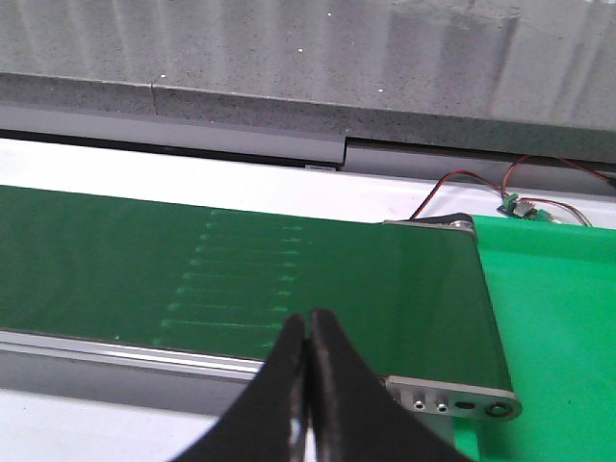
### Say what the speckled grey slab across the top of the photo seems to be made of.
It seems to be made of stone, such as granite, or something made to look like it.

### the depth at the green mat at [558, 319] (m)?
0.410 metres

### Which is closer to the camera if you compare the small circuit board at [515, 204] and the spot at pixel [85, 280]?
The spot at pixel [85, 280]

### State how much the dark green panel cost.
I can't tell what the dark green panel cost from a photo.

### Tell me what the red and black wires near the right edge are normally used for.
Wires like these are normally used to carry electrical power or signals.

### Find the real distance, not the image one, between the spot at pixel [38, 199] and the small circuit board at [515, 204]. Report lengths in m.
0.475 metres

